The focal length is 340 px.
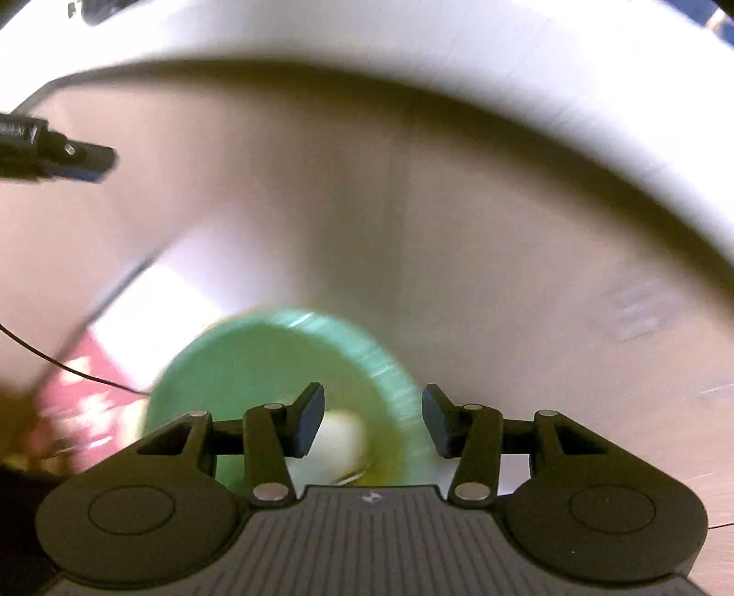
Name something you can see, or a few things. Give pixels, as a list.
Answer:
- green trash bin [275,366]
- pale round lid [341,435]
- red patterned mat [78,403]

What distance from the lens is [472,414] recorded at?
0.315 ft

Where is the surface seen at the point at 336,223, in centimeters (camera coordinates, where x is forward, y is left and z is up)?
(24.1, 2.5, 6.4)

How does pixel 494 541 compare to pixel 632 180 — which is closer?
pixel 494 541

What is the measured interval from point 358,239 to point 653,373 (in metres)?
0.23

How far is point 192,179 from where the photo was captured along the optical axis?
0.30 metres

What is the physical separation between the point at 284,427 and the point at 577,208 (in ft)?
0.54

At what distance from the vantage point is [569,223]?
15.3 cm

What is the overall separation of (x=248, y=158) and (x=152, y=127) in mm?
167

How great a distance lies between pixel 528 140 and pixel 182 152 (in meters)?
0.31

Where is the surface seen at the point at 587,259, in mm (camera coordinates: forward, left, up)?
(158, -117, 29)

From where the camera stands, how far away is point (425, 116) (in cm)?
15.8

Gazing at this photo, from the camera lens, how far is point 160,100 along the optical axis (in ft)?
0.80

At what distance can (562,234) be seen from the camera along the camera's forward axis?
0.522 ft

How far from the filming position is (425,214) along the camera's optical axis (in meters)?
0.20

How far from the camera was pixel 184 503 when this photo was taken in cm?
4.8

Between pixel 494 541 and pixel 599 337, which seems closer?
pixel 494 541

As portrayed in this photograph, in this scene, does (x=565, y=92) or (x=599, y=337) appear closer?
(x=565, y=92)
